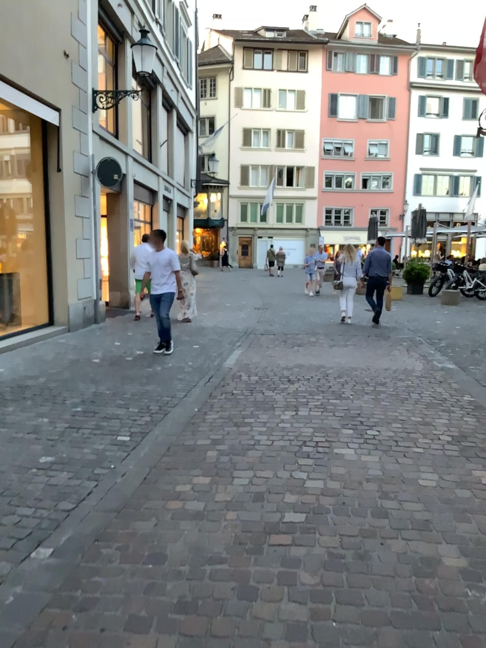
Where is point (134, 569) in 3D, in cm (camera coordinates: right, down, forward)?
(-46, 109, 233)

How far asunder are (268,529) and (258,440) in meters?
1.32

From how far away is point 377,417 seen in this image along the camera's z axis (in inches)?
176

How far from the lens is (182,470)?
343 centimetres

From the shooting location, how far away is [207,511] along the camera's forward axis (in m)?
2.86

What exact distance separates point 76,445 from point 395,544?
2318mm

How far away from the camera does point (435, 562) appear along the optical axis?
7.78ft

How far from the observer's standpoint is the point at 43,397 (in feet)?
16.3

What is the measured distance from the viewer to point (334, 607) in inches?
80.9

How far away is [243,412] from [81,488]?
1790 millimetres

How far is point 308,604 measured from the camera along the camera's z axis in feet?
6.80

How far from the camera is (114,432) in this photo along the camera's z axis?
4.14 m

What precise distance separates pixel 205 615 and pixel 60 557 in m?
0.80

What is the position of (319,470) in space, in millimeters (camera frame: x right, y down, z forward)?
(481, 962, 3387)

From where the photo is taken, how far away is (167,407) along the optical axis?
4.83 metres

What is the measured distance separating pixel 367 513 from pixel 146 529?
1.13 metres

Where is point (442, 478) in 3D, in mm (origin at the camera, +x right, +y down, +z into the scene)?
(1210, 973, 3264)
